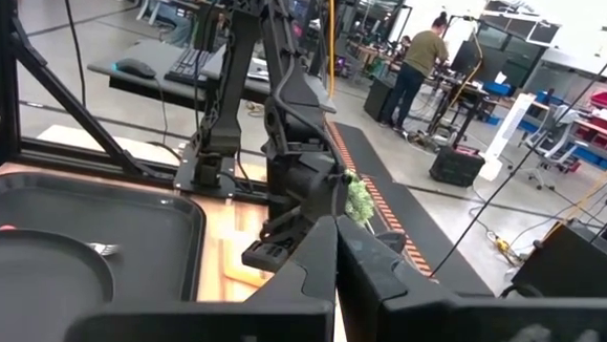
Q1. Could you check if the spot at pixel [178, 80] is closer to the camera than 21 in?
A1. nope

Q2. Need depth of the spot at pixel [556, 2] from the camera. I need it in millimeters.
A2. ~4118 mm

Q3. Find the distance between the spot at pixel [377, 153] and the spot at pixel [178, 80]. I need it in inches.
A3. ~99.8 in

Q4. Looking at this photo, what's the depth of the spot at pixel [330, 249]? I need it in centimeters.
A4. ~8.0 cm

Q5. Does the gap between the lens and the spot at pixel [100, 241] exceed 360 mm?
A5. yep

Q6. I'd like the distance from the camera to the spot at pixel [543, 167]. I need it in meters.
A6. ~4.325 m

